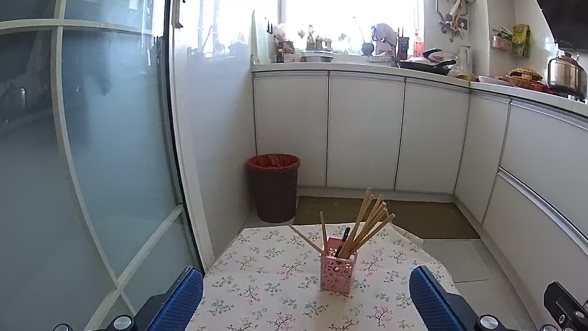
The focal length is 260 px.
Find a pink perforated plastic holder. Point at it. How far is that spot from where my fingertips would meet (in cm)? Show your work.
Where the fingertips would meet: pixel (306, 265), depth ≈ 13.1 cm
Pink perforated plastic holder: pixel (336, 271), depth ≈ 51.8 cm
Forward = object depth - fingertip depth = 51.8 - 13.1 = 38.7 cm
Right of the fingertips ≈ 6.1 cm
Down from the fingertips ≈ 11.7 cm
Total distance = √(forward² + right² + down²) = √(38.7² + 6.1² + 11.7²) = 40.9 cm
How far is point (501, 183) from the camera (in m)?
0.906
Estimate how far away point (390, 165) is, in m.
1.385
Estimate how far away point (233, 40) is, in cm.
90.7
